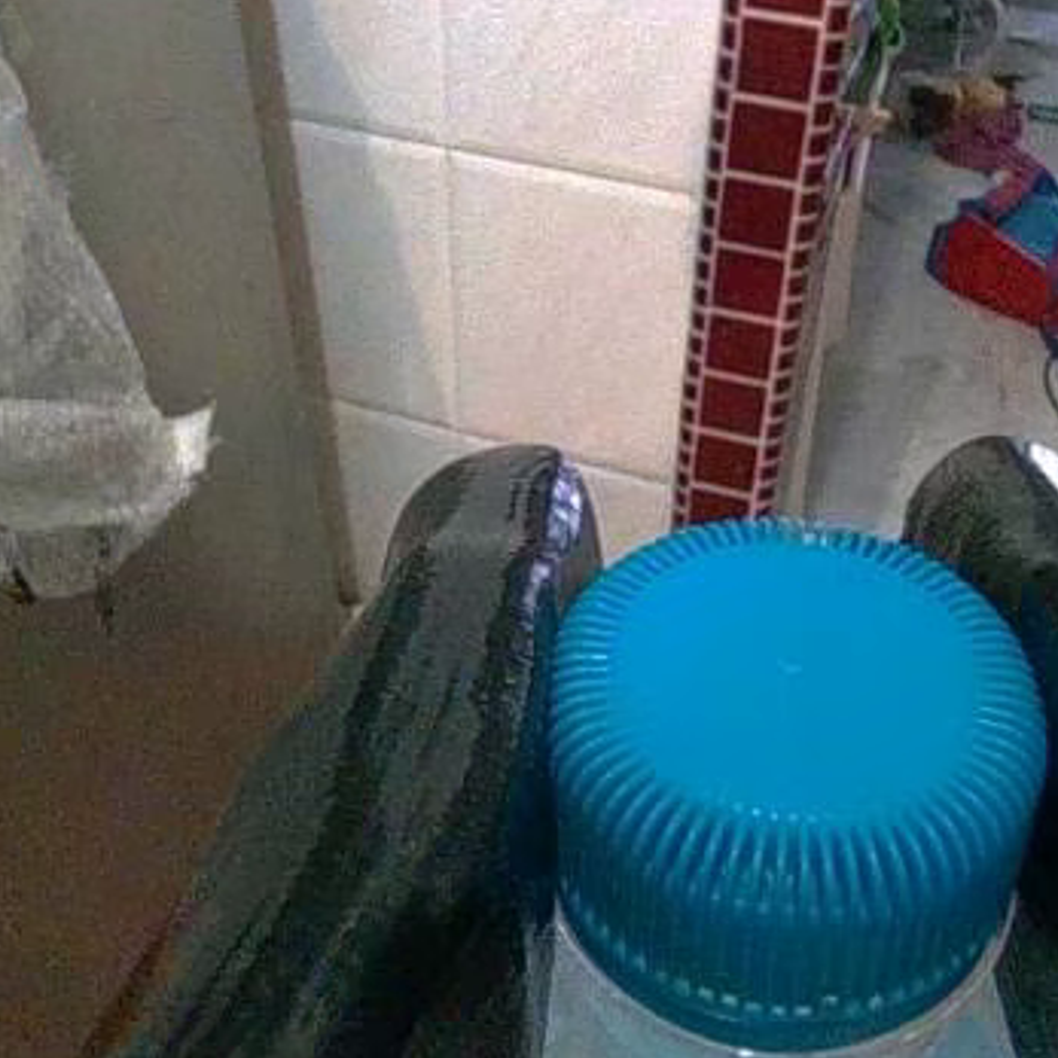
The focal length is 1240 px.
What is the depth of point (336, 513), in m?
0.98
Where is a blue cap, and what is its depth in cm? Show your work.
Location: (800, 754)
Edge pixels: (798, 525), (798, 1050)
Apparent span = 1050 - 525 = 525 px
True span ≈ 3.0 cm
Depth = focal length · true span / apparent span = 1240 · 3.0 / 525 = 7.1 cm
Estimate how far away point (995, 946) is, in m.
0.07
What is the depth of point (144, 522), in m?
0.56
